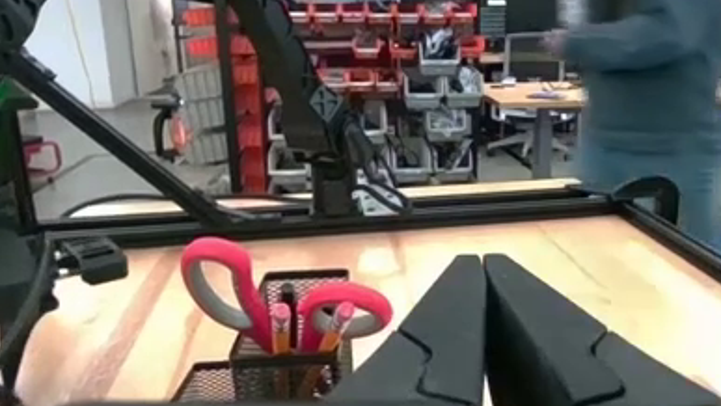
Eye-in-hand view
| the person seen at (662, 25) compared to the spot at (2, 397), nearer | The spot at (2, 397). |
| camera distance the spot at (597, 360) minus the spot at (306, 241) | -0.648 m. |
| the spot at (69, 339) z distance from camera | 0.523 m. |
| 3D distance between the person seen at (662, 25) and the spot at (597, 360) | 1.153 m. |
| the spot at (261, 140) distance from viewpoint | 2.446 m. |
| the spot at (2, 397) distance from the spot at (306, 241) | 0.340 m. |
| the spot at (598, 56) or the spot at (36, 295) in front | The spot at (36, 295). |
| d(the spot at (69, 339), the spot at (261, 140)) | 1.962 m. |
